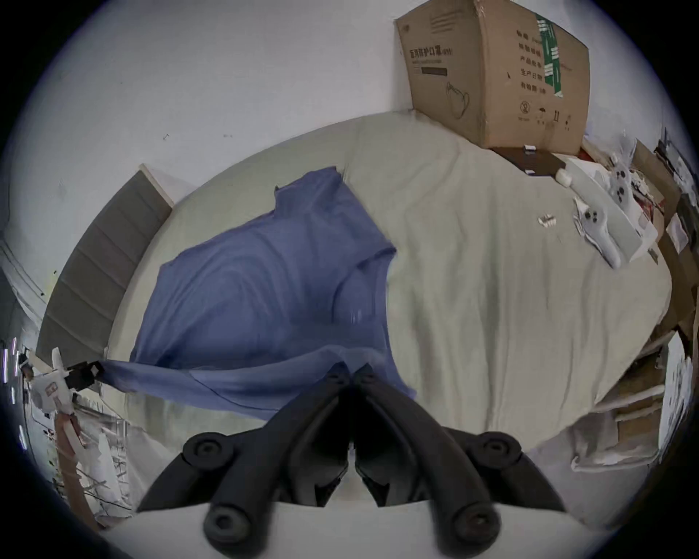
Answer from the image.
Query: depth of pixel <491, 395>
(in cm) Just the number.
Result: 15.7
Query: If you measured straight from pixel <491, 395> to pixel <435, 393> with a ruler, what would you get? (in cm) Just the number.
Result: 6.2
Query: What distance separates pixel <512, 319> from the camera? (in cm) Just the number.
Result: 19.1
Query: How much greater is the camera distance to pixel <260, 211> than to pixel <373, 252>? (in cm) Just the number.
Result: 16.6
